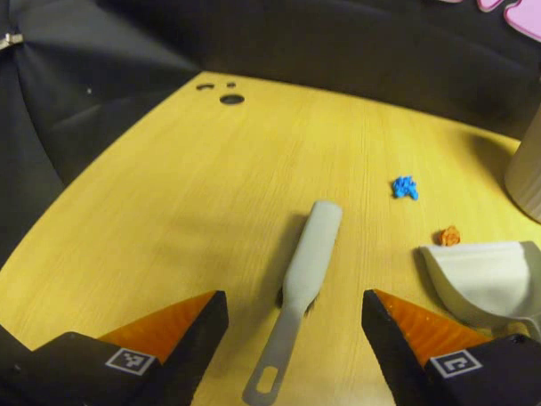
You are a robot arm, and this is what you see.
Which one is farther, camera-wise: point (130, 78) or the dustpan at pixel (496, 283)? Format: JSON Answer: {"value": "point (130, 78)"}
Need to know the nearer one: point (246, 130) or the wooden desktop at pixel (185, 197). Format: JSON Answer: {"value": "wooden desktop at pixel (185, 197)"}
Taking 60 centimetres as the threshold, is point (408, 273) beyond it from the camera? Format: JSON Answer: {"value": false}
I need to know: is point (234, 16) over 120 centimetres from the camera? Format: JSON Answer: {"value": false}
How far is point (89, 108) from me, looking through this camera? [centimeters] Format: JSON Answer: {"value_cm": 59.8}
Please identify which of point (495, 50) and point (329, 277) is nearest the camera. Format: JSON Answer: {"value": "point (329, 277)"}
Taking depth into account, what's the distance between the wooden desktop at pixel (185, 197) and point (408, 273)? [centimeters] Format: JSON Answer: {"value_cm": 30.3}
